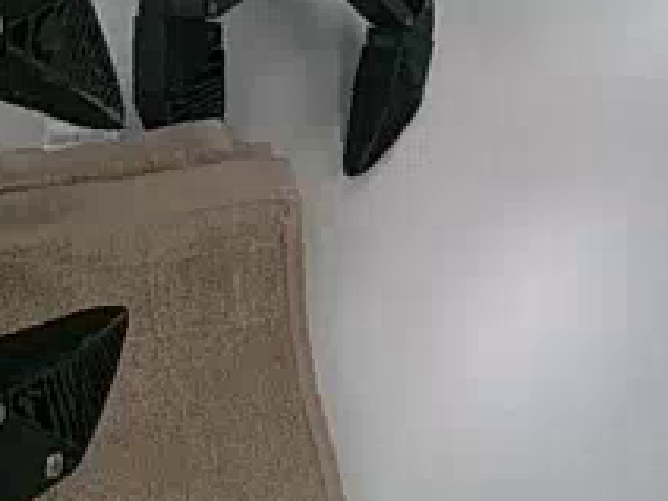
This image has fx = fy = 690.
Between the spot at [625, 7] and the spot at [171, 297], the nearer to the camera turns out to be the spot at [171, 297].
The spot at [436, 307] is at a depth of 37.5cm.
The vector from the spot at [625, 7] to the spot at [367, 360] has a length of 34.2cm.
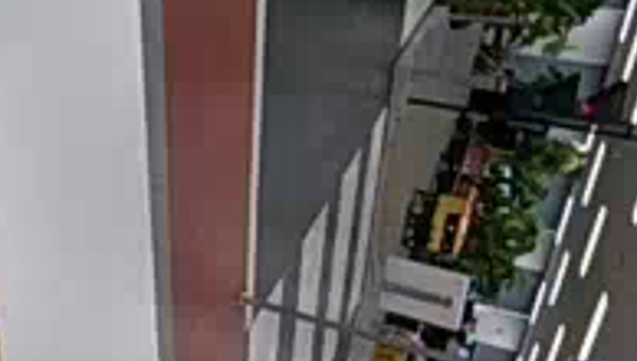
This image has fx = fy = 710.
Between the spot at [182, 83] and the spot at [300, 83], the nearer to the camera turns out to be the spot at [182, 83].
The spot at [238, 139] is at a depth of 316.7cm.
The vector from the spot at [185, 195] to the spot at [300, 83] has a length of 131.5cm.
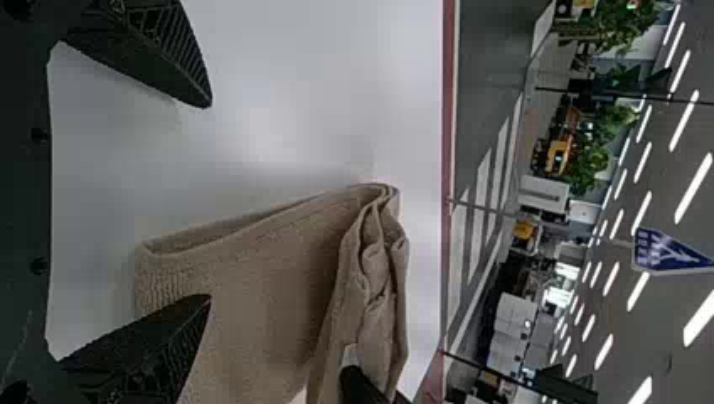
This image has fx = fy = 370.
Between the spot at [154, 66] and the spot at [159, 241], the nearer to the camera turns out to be the spot at [154, 66].
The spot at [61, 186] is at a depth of 14.4cm.
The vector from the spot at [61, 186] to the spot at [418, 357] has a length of 69.2cm.
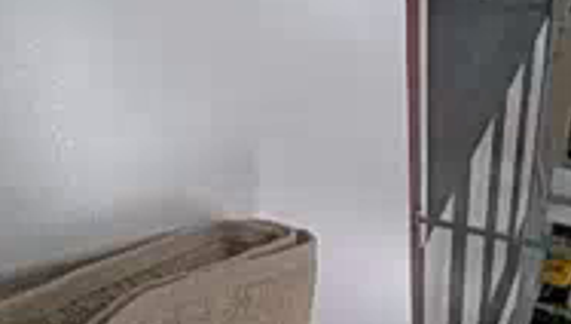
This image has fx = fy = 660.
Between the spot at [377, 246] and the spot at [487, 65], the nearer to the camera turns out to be the spot at [377, 246].
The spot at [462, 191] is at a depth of 431.3cm.
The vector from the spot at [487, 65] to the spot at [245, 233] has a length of 427.0cm.
